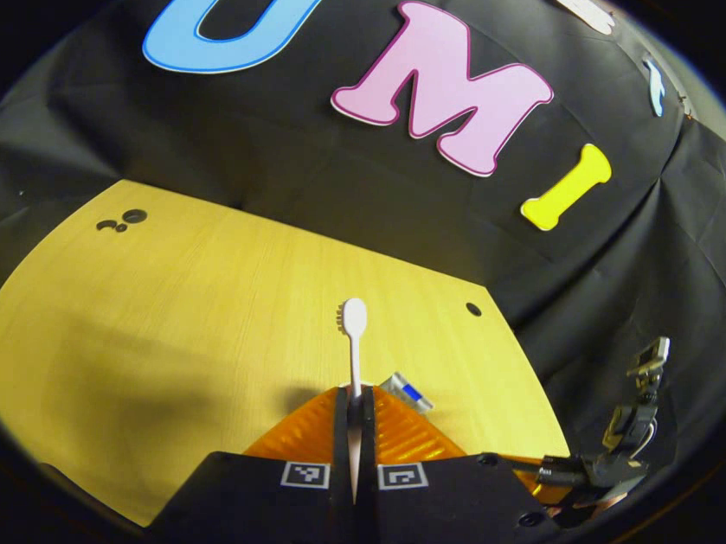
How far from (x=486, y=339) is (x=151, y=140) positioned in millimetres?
890

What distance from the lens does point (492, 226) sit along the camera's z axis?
623 millimetres

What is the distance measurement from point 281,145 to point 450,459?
523 mm

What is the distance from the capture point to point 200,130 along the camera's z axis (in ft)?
1.233

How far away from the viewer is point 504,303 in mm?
875

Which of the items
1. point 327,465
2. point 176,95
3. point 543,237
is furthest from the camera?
point 543,237

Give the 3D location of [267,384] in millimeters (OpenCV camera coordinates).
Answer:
(-119, 161, 307)

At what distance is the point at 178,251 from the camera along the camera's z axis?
0.397m

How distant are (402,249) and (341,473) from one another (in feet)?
2.087

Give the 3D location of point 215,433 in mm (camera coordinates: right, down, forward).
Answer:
(-160, 201, 221)

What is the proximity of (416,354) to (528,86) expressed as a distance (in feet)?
2.032

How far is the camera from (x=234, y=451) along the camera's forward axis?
0.214m

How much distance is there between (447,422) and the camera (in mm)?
370

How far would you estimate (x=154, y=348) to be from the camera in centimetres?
25.8

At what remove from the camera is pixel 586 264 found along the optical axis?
746mm

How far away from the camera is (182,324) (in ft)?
1.005

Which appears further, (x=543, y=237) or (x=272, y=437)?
(x=543, y=237)

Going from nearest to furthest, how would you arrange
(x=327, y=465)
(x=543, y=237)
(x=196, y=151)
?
(x=327, y=465), (x=196, y=151), (x=543, y=237)

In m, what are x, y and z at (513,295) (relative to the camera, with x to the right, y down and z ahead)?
(0.517, 0.091, 0.850)

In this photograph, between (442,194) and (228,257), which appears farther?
(442,194)

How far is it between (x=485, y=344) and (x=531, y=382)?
0.181 metres

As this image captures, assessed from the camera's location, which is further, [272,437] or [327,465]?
[272,437]

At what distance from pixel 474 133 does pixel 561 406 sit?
40.09 inches
